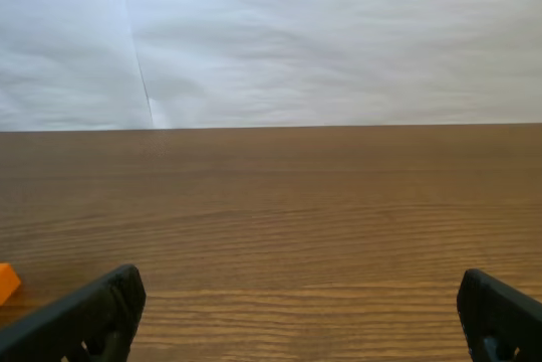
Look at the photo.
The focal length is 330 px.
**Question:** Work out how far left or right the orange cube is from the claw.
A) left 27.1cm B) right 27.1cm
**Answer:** A)

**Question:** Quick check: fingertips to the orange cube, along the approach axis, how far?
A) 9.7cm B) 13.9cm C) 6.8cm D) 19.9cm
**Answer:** B)

